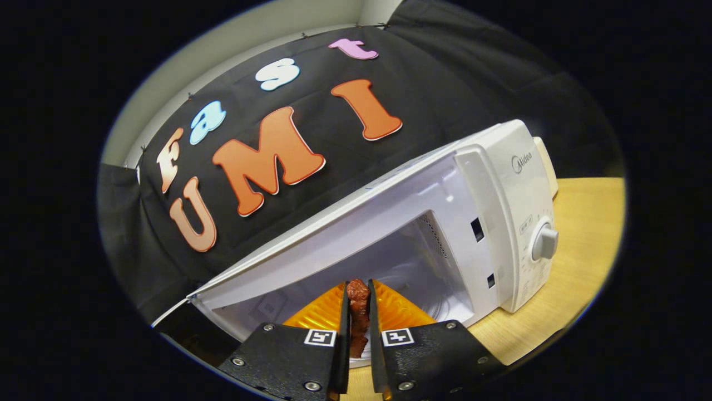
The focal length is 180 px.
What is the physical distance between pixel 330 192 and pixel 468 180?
465 mm

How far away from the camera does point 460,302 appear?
6.57 inches

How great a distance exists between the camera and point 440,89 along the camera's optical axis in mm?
516

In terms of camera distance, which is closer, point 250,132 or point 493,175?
point 493,175

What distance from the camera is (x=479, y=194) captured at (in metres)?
0.104

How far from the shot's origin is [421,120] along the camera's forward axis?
1.763 ft

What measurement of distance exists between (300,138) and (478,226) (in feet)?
1.812

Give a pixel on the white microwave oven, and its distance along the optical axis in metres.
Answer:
[500,223], 0.097 metres

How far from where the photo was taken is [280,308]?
10.63 inches

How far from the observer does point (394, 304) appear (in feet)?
0.317

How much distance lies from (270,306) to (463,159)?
38.5 cm

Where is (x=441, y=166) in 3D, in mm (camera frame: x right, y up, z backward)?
(58, 30, -109)

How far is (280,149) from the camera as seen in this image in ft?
1.667

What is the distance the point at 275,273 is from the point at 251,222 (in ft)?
1.682

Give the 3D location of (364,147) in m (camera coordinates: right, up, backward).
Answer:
(0.023, 0.209, -0.535)

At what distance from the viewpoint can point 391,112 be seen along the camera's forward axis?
0.527 metres

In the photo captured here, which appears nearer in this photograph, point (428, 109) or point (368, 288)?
point (368, 288)

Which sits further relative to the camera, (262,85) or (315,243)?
(262,85)
